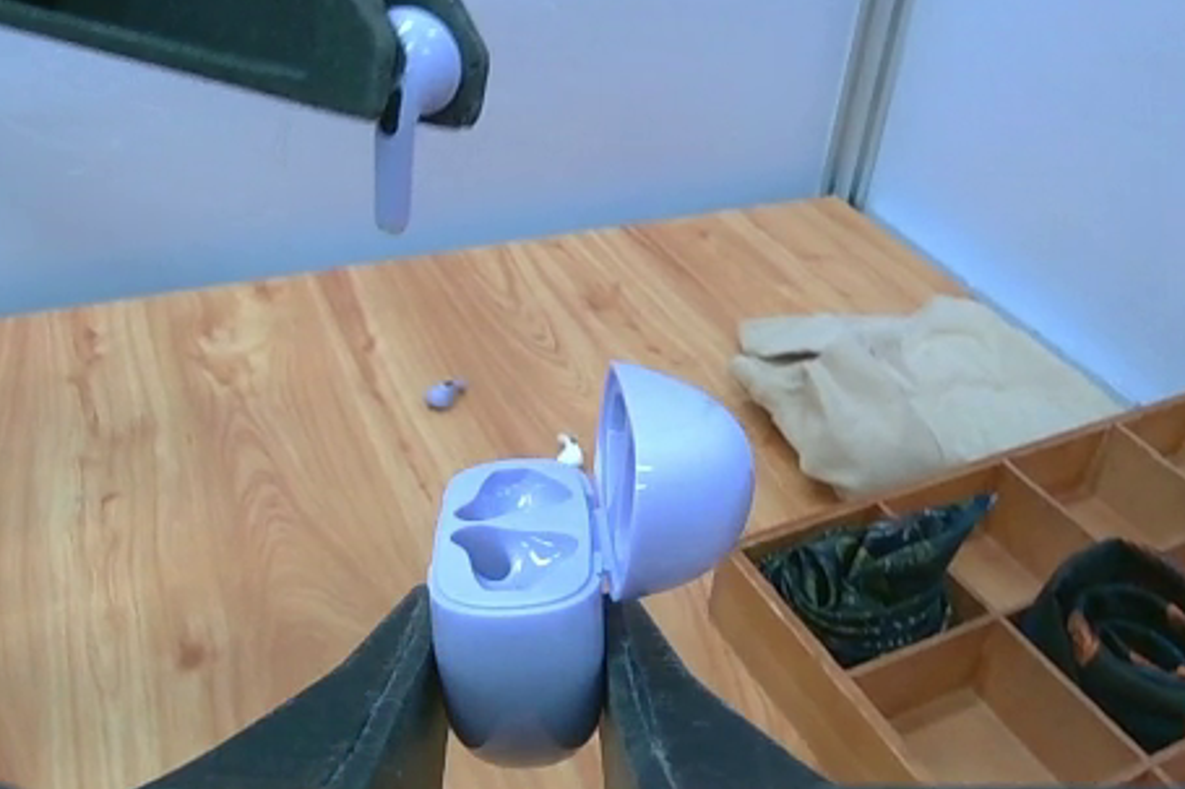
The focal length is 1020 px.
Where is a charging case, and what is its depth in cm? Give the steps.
Pixel: (535, 540)
Endpoints: (445, 706), (690, 386)
Span in pixels = √((690 − 445)² + (706 − 386)²) = 403 px
Real span ≈ 4.8 cm
Distance = focal length × real span ÷ span in pixels = 1020 × 4.8 ÷ 403 = 12.1 cm
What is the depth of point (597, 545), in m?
0.124
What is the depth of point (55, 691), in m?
0.447
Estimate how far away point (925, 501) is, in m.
0.517
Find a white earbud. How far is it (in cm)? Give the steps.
Pixel: (431, 79)
Endpoints: (405, 226), (428, 14)
Span in pixels = √((428 − 405)² + (226 − 14)²) = 213 px
Real span ≈ 3.2 cm
Distance = focal length × real span ÷ span in pixels = 1020 × 3.2 ÷ 213 = 15.3 cm
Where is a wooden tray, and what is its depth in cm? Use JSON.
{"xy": [962, 709], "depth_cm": 45.9}
